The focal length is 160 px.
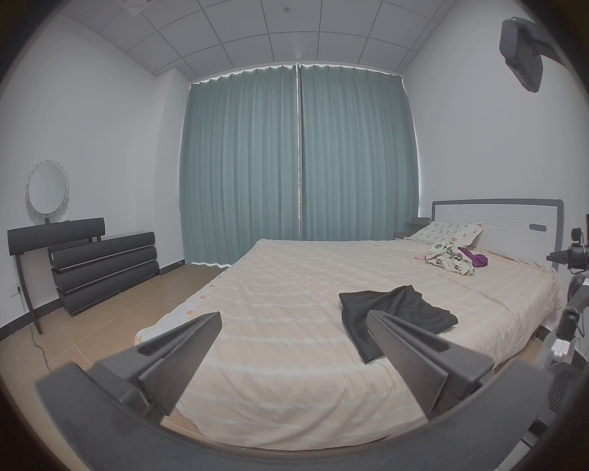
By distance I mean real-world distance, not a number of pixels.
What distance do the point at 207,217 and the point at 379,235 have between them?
7.446 feet

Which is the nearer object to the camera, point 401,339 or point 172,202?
point 401,339

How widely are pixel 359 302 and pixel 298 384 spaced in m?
0.268

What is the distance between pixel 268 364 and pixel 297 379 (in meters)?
0.060

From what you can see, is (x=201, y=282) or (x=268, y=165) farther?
(x=268, y=165)

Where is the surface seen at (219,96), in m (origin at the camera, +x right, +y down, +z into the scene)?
(-1.079, -2.003, 1.724)

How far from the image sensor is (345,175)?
1.836m

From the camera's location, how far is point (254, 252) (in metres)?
1.089

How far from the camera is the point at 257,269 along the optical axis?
749 millimetres

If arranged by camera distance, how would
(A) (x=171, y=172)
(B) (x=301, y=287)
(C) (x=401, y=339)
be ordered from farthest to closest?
1. (A) (x=171, y=172)
2. (B) (x=301, y=287)
3. (C) (x=401, y=339)

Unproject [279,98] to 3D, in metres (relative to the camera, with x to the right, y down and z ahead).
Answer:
(-0.193, -1.821, 1.725)

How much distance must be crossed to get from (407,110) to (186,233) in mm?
3632

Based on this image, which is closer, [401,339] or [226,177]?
[401,339]

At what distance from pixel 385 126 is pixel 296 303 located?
2.415 metres

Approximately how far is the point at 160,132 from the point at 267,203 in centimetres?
169.8

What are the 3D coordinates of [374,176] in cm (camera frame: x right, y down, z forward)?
(100.5, -73.7, 182.0)

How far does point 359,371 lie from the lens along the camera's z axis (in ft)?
0.759

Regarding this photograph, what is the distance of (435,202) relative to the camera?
1.463m

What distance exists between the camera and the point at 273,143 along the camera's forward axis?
5.981ft

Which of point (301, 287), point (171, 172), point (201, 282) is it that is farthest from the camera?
point (171, 172)

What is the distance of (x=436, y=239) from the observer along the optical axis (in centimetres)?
116.5

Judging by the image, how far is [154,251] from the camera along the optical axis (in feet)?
5.014

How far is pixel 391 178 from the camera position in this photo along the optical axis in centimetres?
181.6
